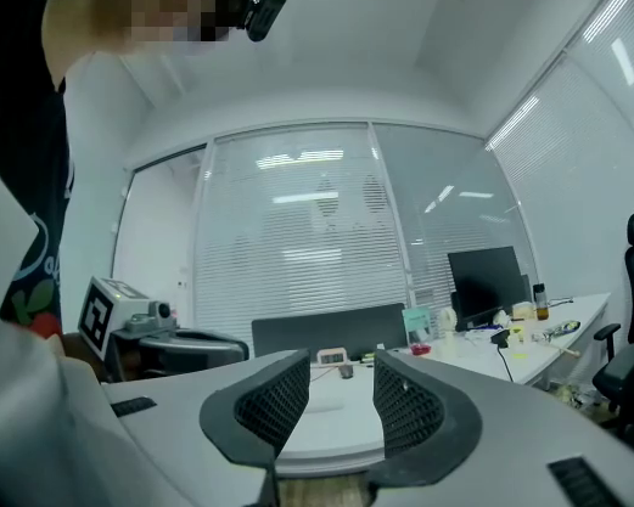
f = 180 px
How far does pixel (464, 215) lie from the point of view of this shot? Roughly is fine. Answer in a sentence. The distance between the camera and pixel (464, 215) comes out to 108 cm.
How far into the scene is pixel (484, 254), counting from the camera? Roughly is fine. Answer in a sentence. The scene depth at pixel (484, 254) is 84 cm.
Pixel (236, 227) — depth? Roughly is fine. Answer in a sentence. The distance between the camera and pixel (236, 227) comes out to 110 cm.
